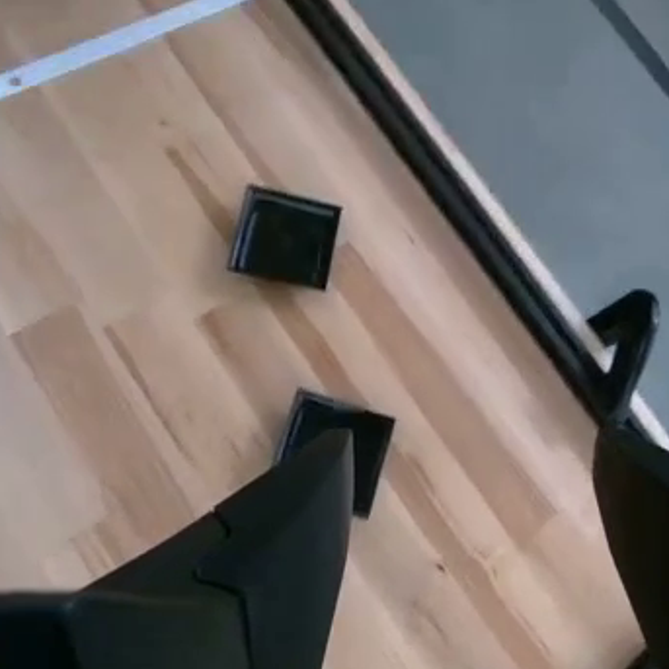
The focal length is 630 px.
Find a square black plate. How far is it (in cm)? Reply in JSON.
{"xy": [287, 225], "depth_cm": 41.0}
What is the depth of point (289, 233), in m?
0.409
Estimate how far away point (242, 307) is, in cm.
39.9
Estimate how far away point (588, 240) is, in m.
1.551
